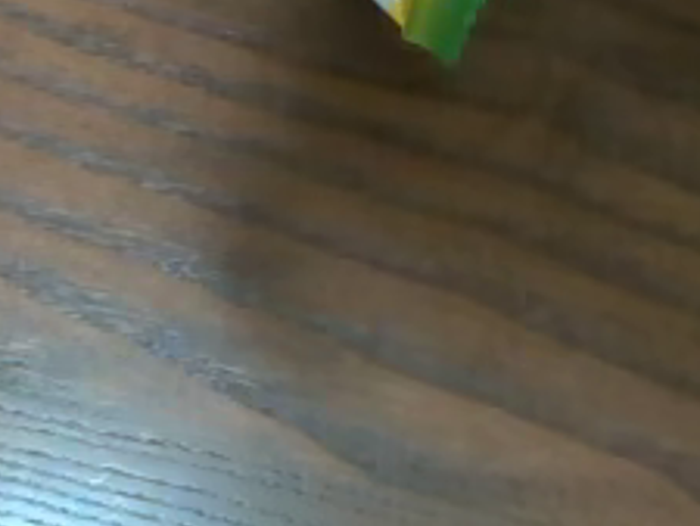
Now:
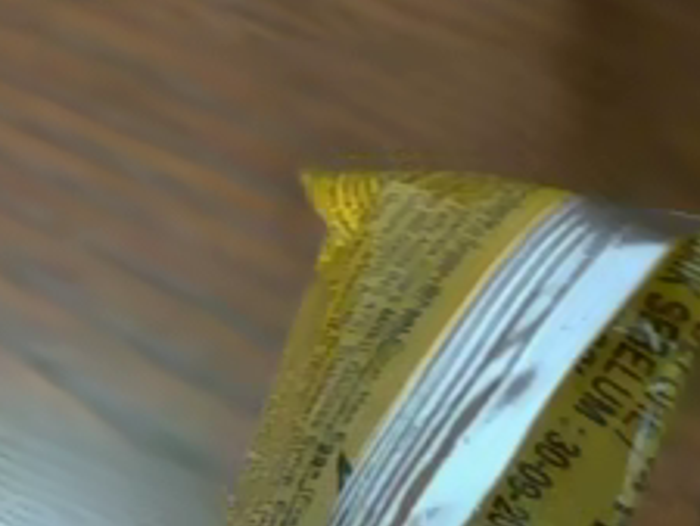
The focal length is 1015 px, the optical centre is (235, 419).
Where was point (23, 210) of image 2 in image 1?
[192, 185]
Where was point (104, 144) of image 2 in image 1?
[293, 85]
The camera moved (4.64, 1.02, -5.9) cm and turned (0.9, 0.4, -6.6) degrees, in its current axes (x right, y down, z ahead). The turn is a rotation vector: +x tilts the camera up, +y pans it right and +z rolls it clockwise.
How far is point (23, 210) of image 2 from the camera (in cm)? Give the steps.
In image 1: (192, 185)
Lens distortion: small
Without the rotation = (192, 185) rotated by (-0.9, -0.4, 6.6) degrees = (211, 198)
Parallax in x = 211 - 23 = 188 px
Pixels from centre = 211 - 235 = -24 px
Depth = (focal length · move right - pixels from centre · move ahead) / parallax = (1015 · 4.64 - (-24) · (-5.9)) / 188 = (4709.6 - 141.6) / 188 = 4568 / 188 = 24.3 cm
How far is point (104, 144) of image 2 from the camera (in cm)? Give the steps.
In image 1: (293, 85)
Lens distortion: small
Without the rotation = (293, 85) rotated by (-0.9, -0.4, 6.6) degrees = (323, 111)
Parallax in x = 323 - 104 = 219 px
Pixels from centre = 323 - 235 = 88 px
Depth = (focal length · move right - pixels from centre · move ahead) / parallax = (1015 · 4.64 - 88 · (-5.9)) / 219 = (4709.6 - (-519.2)) / 219 = 5228.8 / 219 = 23.9 cm
